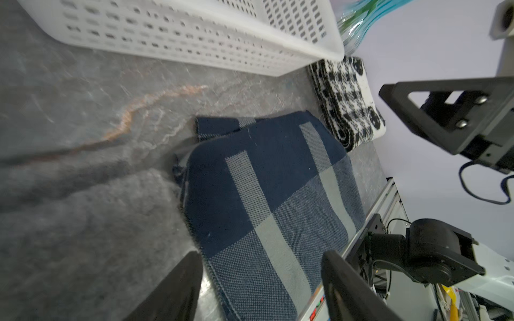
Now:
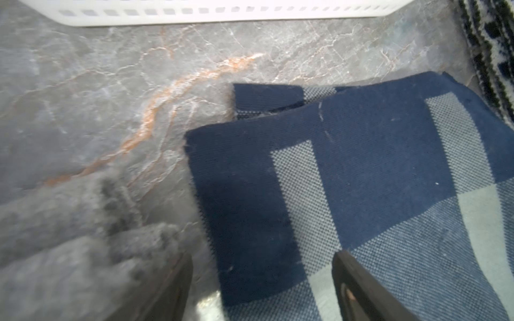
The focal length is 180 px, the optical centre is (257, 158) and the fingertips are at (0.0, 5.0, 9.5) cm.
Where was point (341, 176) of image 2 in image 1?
[264, 169]
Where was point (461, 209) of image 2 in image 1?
[321, 180]
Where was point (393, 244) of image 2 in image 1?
[294, 203]
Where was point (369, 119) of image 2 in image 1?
[274, 137]
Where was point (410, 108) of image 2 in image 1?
[293, 130]
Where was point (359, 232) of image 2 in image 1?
[277, 199]
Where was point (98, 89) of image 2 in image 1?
[83, 92]
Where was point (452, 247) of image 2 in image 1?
[320, 200]
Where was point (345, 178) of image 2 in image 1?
[267, 170]
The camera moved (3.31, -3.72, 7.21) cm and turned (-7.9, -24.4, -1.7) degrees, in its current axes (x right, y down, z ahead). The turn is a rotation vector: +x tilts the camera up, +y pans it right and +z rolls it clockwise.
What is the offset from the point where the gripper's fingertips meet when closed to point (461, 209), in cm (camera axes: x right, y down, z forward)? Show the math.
Match in image 1: (321, 180)
Lens distortion: small
With the camera's turn undone = (321, 180) rotated by (7.9, 24.4, 1.7) degrees = (429, 161)
Disparity in y = 161 - 209 = -48 px
Pixels from centre = 161 - 158 = 3 px
Depth = (focal length × move down - pixels from centre × move ahead) / disparity = (180 × (-3.72) - 3 × 7.21) / (-48) = (-669.6 - 21.63) / (-48) = -691.23 / (-48) = 14.4 cm
Right of the camera ≈ 16.3 cm
Down from the camera ≈ 3.9 cm
Offset = (right, down, depth) - fingertips = (16.3, 3.9, 14.4) - (0.0, 5.0, 9.5) = (16.3, -1.1, 4.9) cm
If I closed now, would that point be between the fingertips? no
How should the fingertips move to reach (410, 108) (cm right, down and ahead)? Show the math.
Match in image 1: (293, 130)
Lens distortion: small, but non-square pixels can throw off triangulation
Depth by eye ≈ 15.1 cm
Right of the camera ≈ 12.8 cm
Down from the camera ≈ -3.9 cm
Offset = (right, down, depth) - fingertips = (12.8, -3.9, 15.1) - (0.0, 5.0, 9.5) = (12.8, -8.9, 5.6) cm
If I closed now, would that point be between the fingertips? no
